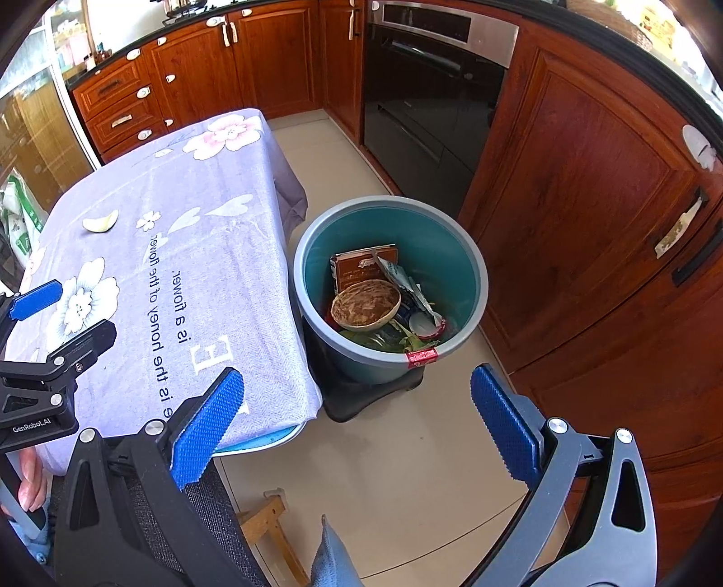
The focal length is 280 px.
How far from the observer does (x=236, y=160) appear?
343mm

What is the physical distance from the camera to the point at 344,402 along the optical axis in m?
0.552

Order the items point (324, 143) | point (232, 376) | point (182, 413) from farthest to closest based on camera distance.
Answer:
point (324, 143), point (232, 376), point (182, 413)

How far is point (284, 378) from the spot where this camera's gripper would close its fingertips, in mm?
95

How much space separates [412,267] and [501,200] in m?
0.223

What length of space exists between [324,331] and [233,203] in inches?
7.24

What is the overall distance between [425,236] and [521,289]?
9.92 inches

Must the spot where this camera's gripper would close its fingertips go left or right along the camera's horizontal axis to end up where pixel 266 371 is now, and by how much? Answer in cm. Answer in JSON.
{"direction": "left", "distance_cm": 7.2}

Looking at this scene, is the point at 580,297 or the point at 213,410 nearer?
the point at 213,410

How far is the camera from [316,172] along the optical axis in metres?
1.062

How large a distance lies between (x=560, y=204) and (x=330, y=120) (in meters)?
1.334

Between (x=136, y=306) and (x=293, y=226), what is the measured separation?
47.5cm

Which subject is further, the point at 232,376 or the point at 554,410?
the point at 554,410

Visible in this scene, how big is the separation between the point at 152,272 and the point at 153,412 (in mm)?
152

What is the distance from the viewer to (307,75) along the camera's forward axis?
1.058 metres

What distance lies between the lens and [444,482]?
544 millimetres

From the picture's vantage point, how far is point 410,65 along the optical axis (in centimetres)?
51.1

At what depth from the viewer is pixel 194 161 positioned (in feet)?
1.152

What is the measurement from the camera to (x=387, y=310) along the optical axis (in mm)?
397

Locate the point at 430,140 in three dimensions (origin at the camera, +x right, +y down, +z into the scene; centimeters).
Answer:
(17.7, -36.5, 59.3)

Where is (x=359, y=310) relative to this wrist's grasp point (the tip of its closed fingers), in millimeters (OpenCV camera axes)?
(1, -6, 288)

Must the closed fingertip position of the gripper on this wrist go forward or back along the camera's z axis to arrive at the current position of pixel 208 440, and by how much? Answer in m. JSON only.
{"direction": "back", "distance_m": 0.055}

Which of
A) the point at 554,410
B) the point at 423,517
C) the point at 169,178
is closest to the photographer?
the point at 169,178

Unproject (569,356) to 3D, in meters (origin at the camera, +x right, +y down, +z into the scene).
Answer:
(0.386, 0.121, 0.390)

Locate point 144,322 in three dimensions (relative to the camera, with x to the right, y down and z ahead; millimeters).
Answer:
(-211, 32, 215)

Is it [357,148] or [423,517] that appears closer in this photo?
[423,517]

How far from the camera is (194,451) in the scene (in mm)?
64
